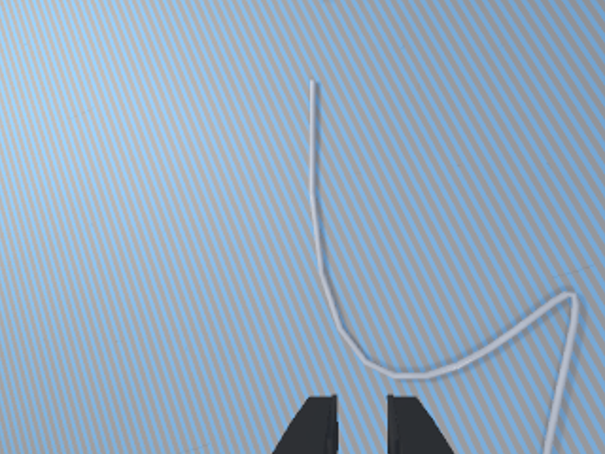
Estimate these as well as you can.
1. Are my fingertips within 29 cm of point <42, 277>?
No
